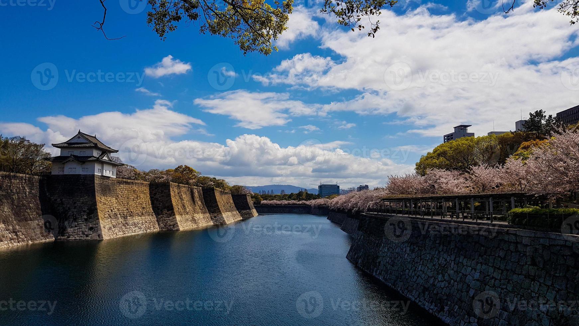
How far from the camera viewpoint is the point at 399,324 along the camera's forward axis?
43.8ft

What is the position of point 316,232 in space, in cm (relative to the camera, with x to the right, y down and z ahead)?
(431, 1085, 5091)

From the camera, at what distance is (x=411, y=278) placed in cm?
1639

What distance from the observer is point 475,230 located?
12.8 meters

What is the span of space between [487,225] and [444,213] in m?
6.08

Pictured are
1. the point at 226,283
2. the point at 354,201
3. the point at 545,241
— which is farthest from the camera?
the point at 354,201

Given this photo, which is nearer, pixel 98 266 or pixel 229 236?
pixel 98 266

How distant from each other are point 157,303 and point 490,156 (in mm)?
50026

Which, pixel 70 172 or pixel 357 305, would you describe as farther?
pixel 70 172

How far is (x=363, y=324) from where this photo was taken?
13.7m

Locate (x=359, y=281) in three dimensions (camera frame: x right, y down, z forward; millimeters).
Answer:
(4354, 7374, 20141)

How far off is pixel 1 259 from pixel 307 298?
21.3 meters

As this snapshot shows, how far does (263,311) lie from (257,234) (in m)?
31.7

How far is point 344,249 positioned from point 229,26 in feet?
90.5

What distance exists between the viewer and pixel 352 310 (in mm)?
15320

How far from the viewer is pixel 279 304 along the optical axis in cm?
1612

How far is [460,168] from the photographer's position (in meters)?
48.6

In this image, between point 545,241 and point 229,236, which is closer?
point 545,241

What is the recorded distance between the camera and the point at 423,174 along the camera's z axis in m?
53.5

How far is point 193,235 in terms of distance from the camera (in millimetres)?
42688

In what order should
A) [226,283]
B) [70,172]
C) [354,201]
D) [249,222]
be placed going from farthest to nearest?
[249,222], [354,201], [70,172], [226,283]

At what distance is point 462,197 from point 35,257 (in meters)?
28.8

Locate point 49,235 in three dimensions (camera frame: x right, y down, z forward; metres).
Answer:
(-23.45, 7.06, 31.61)
